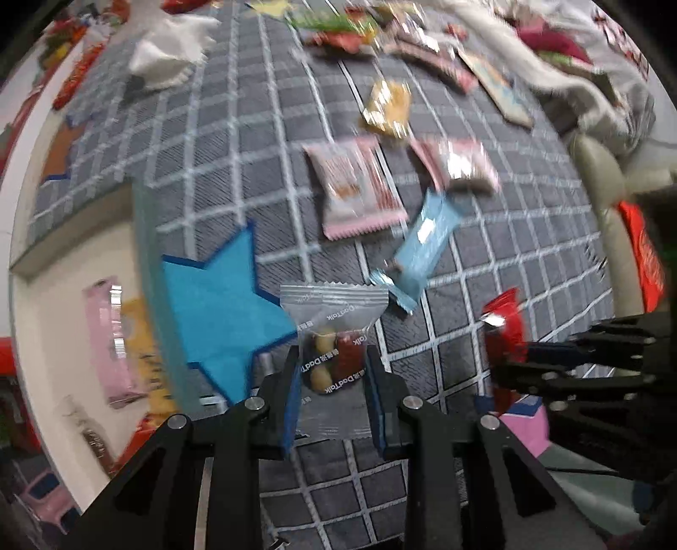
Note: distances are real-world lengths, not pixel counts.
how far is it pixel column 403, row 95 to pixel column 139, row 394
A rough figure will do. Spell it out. Thirteen inches.
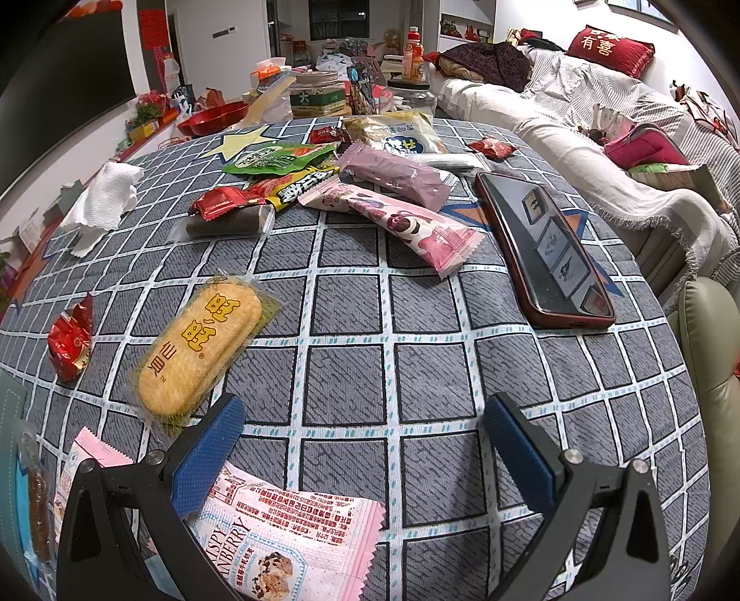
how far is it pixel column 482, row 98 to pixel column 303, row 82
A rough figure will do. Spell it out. Fifty-six inches.
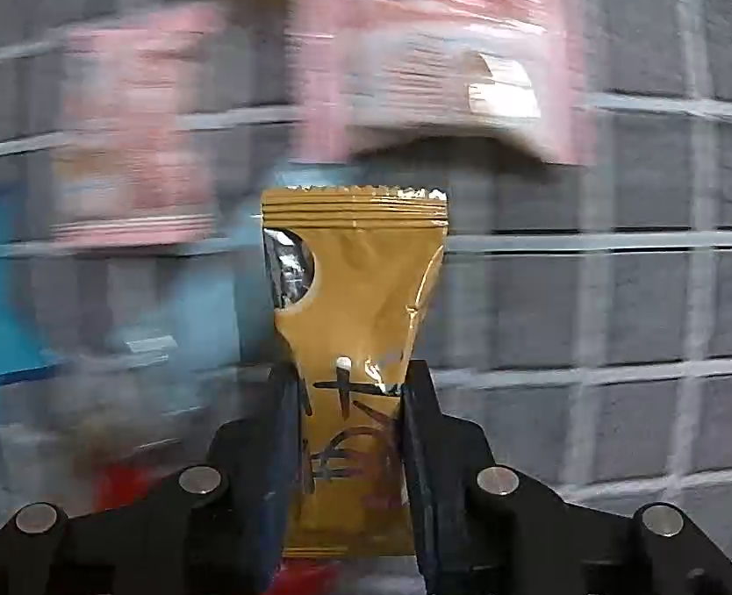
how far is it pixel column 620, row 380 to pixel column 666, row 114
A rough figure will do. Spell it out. Three inches.
